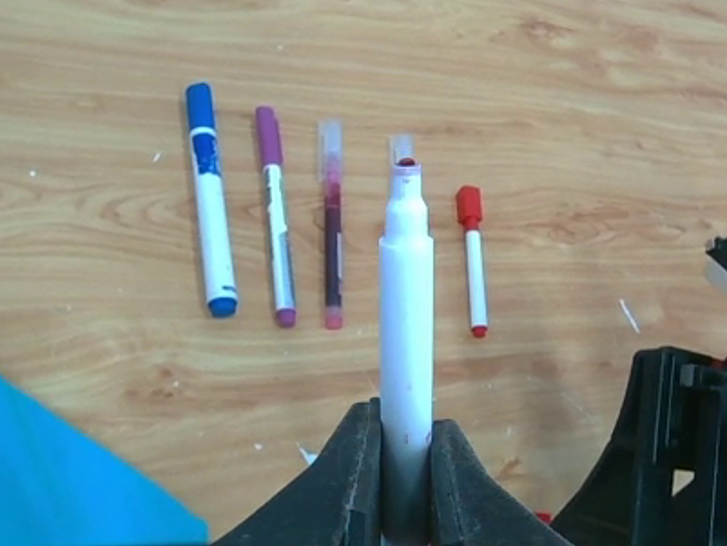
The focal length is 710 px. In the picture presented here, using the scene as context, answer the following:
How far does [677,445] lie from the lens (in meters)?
0.274

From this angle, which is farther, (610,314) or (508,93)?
(508,93)

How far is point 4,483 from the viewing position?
280 mm

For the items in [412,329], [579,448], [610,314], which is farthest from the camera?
[610,314]

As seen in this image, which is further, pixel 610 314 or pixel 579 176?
pixel 579 176

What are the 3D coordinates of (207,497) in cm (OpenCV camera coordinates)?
(-7.4, 10.7, 33.3)

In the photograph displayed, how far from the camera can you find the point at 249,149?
0.437 metres

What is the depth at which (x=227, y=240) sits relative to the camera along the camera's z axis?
15.32 inches

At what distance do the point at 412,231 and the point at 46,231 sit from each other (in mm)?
306

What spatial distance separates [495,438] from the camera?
15.75 inches

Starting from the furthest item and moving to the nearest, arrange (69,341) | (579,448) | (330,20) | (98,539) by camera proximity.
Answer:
1. (330,20)
2. (579,448)
3. (69,341)
4. (98,539)

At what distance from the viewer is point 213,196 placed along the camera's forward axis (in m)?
0.397

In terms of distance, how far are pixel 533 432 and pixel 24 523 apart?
0.886 feet

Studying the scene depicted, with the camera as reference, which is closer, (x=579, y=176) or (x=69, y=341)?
(x=69, y=341)

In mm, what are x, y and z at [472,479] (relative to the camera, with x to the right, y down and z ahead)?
(16, 31, 102)

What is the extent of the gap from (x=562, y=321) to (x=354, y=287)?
144 millimetres

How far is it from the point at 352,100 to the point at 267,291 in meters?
0.160

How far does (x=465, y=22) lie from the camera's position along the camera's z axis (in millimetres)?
565

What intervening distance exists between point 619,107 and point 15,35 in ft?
1.434

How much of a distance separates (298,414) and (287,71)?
23.1 cm

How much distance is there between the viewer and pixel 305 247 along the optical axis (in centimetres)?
41.8

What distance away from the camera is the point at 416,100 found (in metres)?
0.506

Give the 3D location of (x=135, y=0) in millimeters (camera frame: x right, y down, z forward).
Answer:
(-140, -166, 462)
